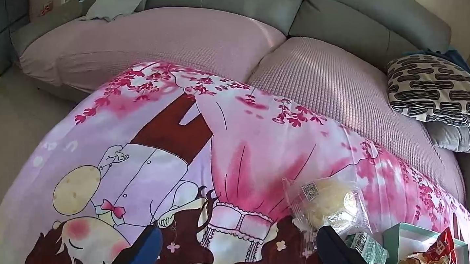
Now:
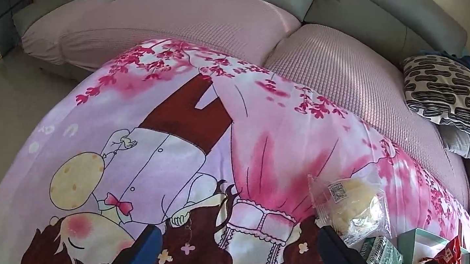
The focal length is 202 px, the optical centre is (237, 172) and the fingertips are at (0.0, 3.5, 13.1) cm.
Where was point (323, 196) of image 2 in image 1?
[298, 197]
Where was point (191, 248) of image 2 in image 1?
[176, 247]
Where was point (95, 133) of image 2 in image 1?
[93, 148]
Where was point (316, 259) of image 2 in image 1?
[295, 256]
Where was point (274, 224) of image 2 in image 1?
[251, 224]
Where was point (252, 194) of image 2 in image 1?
[230, 198]
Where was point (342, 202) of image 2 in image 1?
[314, 200]
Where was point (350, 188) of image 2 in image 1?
[323, 187]
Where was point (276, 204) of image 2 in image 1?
[253, 206]
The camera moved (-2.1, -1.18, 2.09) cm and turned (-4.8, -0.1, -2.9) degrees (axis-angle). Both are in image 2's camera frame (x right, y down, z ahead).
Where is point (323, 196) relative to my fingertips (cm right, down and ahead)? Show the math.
Match in image 1: (298, 197)
Lens distortion: too large to triangulate
Depth ≈ 18.0 cm
Right of the camera ≈ 8.2 cm
Down from the camera ≈ 2.3 cm
Offset = (right, down, depth) - fingertips = (8.2, 2.3, 18.0) - (0.0, 3.5, 13.1) = (8.2, -1.2, 4.9) cm
Between the fingers? no
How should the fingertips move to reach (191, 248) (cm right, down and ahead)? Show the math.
Match in image 1: (176, 247)
Lens distortion: small
Without the rotation = (176, 247) rotated by (4.8, 0.1, 2.9) degrees = (175, 225)
Shift in y = 225 - 248 = -23 px
Pixels from centre = 225 - 172 = 53 px
Depth = (focal length * move down - pixels from centre * move ahead) / shift = (202 * (-1.18) - 53 * 2.09) / (-23) = (-238.36 - 110.77) / (-23) = -349.13 / (-23) = 15.2 cm
Right of the camera ≈ -3.8 cm
Down from the camera ≈ 6.2 cm
Offset = (right, down, depth) - fingertips = (-3.8, 6.2, 15.2) - (0.0, 3.5, 13.1) = (-3.8, 2.7, 2.1) cm
Between the fingers? no
